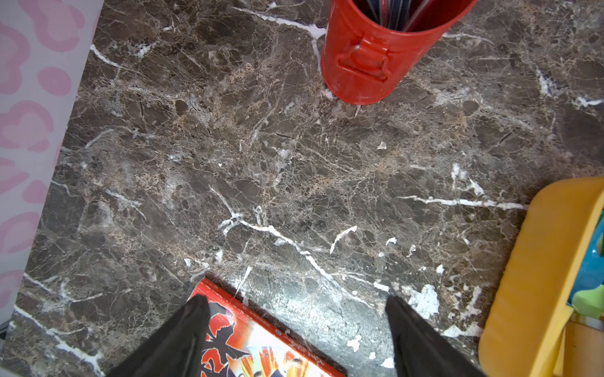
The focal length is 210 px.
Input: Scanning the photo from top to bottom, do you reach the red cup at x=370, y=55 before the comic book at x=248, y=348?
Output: Yes.
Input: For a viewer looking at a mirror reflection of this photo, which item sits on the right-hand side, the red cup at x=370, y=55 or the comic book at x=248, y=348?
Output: The comic book.
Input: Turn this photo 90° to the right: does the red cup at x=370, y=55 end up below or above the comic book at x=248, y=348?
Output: Below.
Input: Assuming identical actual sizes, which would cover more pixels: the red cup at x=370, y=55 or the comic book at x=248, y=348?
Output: The red cup.
